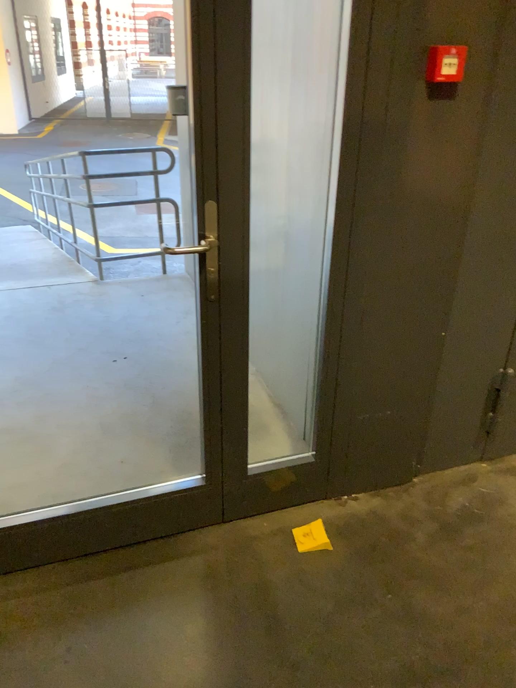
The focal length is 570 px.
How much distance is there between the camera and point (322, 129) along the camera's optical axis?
1821mm

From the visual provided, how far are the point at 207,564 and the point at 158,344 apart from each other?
1.60m

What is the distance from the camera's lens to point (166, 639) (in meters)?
1.64

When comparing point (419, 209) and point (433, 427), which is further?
point (433, 427)

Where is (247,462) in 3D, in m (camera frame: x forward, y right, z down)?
(2.03, -0.03, 0.45)

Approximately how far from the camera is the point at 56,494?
7.09ft

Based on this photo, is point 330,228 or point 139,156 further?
point 139,156

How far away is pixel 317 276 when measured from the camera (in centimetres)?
204

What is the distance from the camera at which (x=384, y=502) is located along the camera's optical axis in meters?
2.16

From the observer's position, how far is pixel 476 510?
6.98 ft

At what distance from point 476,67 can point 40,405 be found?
2241 millimetres

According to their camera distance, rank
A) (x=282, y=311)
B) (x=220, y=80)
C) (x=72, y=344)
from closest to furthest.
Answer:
(x=220, y=80)
(x=282, y=311)
(x=72, y=344)

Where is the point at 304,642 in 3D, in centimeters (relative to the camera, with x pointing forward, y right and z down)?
(165, 14, 88)

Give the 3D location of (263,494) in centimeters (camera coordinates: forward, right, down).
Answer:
(206, 2, 57)

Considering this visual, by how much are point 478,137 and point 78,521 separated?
1729mm

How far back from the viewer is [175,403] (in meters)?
2.72

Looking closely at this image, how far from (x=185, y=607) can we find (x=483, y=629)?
0.89 metres

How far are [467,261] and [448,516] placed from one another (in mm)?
934

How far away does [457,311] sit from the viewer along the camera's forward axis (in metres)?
2.01

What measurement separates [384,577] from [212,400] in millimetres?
801

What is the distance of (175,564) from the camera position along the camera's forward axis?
187 cm

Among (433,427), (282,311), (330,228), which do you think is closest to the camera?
(330,228)

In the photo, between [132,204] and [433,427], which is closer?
[433,427]
